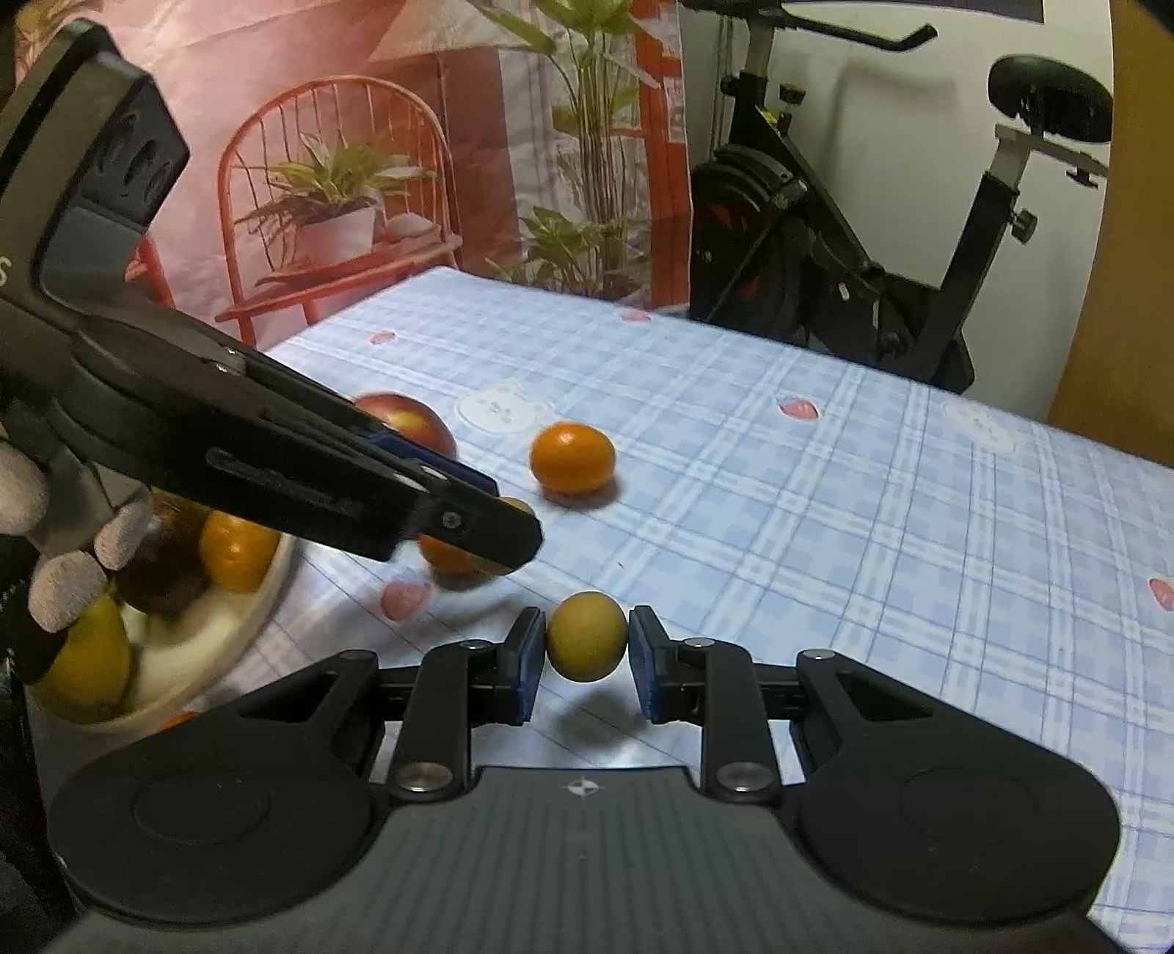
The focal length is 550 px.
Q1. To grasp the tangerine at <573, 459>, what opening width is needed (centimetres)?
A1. About 4 centimetres

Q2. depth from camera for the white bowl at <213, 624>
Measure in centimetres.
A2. About 21 centimetres

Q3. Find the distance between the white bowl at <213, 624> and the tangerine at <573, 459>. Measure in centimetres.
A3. About 19 centimetres

